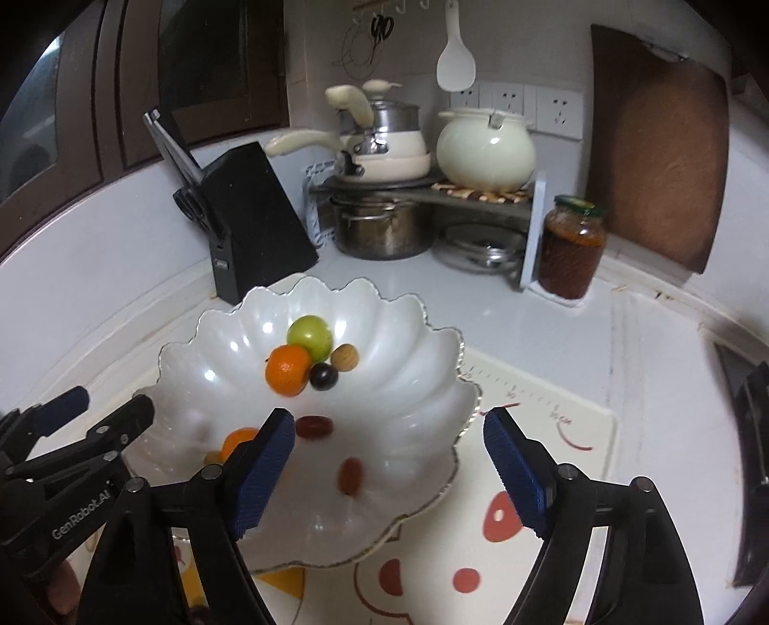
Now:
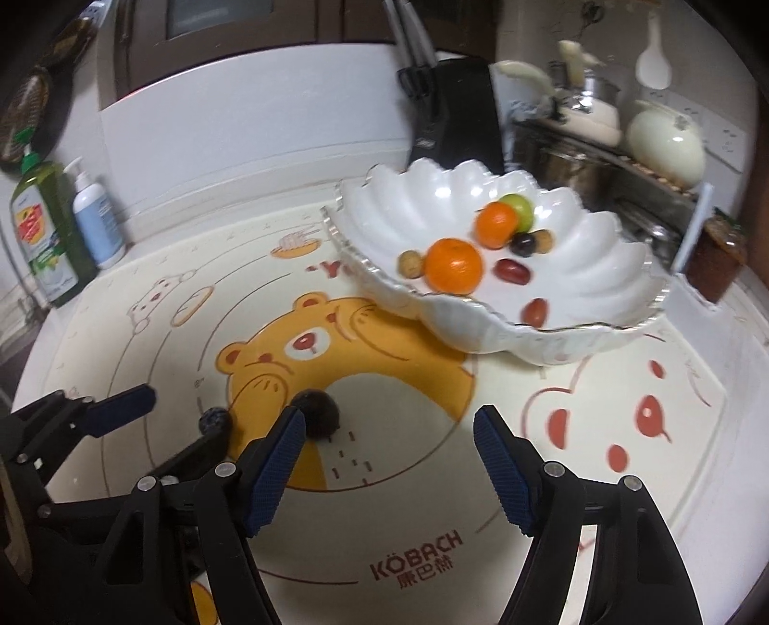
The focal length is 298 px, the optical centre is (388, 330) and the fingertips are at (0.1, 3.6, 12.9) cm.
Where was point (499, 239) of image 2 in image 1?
[295, 385]
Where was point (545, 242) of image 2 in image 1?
[347, 361]
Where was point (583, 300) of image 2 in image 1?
[399, 422]
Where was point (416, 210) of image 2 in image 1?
[217, 374]
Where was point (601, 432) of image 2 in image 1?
[442, 563]
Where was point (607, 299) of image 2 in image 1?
[425, 413]
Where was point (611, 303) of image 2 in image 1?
[429, 419]
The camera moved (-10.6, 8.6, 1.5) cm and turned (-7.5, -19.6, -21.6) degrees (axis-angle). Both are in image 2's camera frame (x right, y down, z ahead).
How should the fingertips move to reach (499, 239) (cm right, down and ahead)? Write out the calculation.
Match in image 1: (295, 385)
Lens distortion: too large to triangulate
Estimated depth ≈ 25.8 cm
Right of the camera ≈ 10.5 cm
Down from the camera ≈ -8.7 cm
Offset = (right, down, depth) - fingertips = (10.5, -8.7, 25.8) - (0.1, 3.6, 12.9) = (10.4, -12.3, 12.9) cm
Is that point where the fingertips would close? no
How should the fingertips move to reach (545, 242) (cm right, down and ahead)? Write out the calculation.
Match in image 1: (347, 361)
Lens distortion: too large to triangulate
Estimated depth ≈ 26.5 cm
Right of the camera ≈ 16.1 cm
Down from the camera ≈ -9.1 cm
Offset = (right, down, depth) - fingertips = (16.1, -9.1, 26.5) - (0.1, 3.6, 12.9) = (16.0, -12.7, 13.6) cm
Is that point where the fingertips would close? no
